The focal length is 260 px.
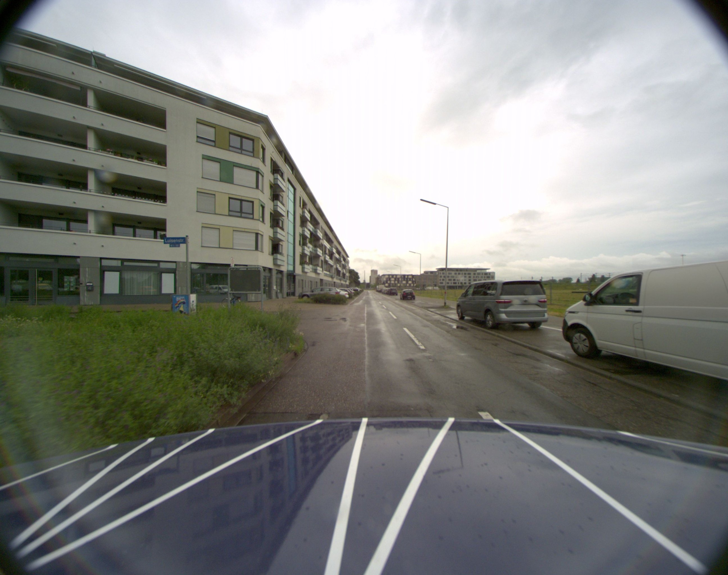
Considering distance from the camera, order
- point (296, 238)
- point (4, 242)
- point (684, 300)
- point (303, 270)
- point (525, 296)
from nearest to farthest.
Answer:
point (684, 300) → point (525, 296) → point (4, 242) → point (296, 238) → point (303, 270)

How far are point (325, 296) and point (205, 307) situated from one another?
15.5 meters

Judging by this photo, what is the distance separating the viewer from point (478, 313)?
1076cm

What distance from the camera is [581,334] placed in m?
5.90

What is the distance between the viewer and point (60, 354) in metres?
3.21

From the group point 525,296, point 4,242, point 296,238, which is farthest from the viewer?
point 296,238

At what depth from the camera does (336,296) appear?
23.5 meters

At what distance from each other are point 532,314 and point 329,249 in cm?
6022

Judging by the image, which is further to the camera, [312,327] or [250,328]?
[312,327]

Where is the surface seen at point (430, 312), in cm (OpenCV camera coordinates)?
(447, 149, 1761)

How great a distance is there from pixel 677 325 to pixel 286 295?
101 ft

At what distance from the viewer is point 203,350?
137 inches

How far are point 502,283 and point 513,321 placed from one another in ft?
4.63

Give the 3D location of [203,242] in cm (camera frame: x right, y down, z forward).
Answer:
(-1324, -386, 2091)

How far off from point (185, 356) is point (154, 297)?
20.8 meters

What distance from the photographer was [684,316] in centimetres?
388

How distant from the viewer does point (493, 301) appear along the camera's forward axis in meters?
9.66

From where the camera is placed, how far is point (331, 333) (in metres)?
9.09

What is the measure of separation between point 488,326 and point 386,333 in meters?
3.97

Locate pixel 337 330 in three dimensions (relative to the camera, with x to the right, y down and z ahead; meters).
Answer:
(-1.07, 1.54, 9.73)

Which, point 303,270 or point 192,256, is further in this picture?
point 303,270

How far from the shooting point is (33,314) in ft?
27.2

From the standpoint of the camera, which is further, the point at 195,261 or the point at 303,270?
the point at 303,270
